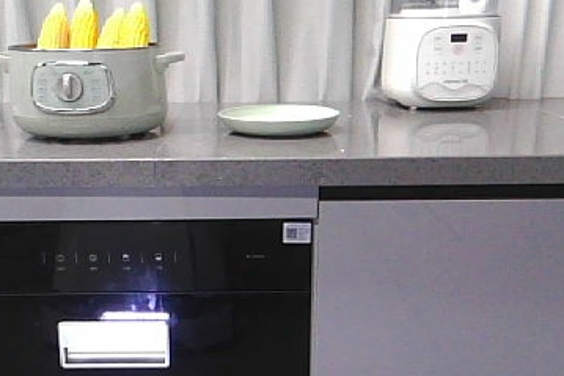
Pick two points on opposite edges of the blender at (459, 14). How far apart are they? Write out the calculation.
Real size ≈ 19.2 cm
Edges: (391, 13), (498, 16)
Size in pixels = √((498 - 391)² + (16 - 13)²) = 107 px
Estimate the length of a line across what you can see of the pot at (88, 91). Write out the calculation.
Real size ≈ 23.4 cm
Edges: (10, 91), (165, 91)
Size in pixels = 165 - 10 = 155 px
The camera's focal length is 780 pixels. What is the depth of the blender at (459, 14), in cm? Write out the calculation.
Depth = focal length × real size / size in pixels = 780 × 19.2 / 107 = 140.0 cm
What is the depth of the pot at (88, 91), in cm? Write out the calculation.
Depth = focal length × real size / size in pixels = 780 × 23.4 / 155 = 117.8 cm
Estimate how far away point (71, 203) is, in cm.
109.3
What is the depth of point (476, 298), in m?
1.132
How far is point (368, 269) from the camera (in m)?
1.120
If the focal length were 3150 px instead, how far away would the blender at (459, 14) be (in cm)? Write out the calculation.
Depth = focal length × real size / size in pixels = 3150 × 19.2 / 107 = 565.2 cm
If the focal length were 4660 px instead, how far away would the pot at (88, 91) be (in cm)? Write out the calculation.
Depth = focal length × real size / size in pixels = 4660 × 23.4 / 155 = 703.5 cm
